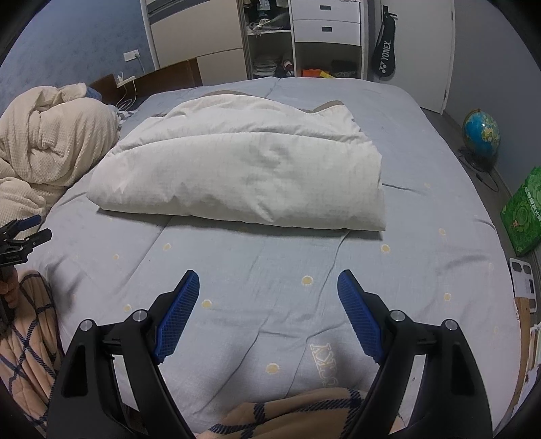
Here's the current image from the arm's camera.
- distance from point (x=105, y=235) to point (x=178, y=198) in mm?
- 216 mm.
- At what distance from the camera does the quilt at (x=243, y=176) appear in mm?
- 273 mm.
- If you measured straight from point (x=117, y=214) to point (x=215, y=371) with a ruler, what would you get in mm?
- 374 mm.
